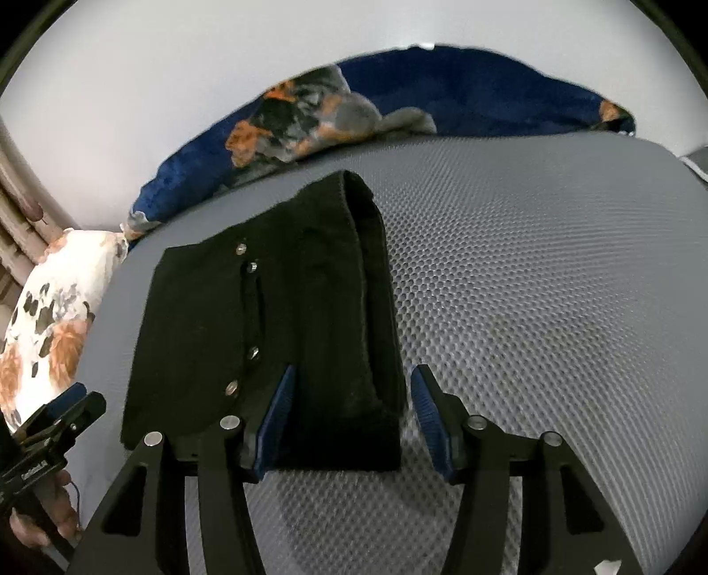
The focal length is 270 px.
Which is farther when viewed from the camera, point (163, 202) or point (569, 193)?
point (163, 202)

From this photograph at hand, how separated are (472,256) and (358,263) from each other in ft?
0.319

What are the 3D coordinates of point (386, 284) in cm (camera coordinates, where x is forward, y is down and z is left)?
(16.5, -1.0, -2.1)

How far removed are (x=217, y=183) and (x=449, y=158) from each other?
35.5 centimetres

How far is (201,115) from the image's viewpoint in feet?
1.185

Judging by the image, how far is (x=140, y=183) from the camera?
1.572ft

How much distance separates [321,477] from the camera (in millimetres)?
137

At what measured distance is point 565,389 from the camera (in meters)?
0.117

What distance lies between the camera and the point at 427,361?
15.8 cm

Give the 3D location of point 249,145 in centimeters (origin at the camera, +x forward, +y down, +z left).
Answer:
(32.6, -22.3, 14.8)

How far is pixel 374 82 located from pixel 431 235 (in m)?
0.220

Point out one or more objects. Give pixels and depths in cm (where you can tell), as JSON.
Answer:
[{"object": "grey mesh mattress", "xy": [531, 266]}, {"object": "blue floral blanket", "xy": [465, 93], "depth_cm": 23.8}, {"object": "white floral pillow", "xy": [49, 319]}]

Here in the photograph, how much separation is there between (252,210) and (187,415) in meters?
0.268

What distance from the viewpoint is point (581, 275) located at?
14.6cm

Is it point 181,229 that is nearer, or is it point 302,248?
point 302,248

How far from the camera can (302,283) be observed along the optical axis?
0.514 ft

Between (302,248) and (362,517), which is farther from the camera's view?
(302,248)

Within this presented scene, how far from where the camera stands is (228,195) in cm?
39.5
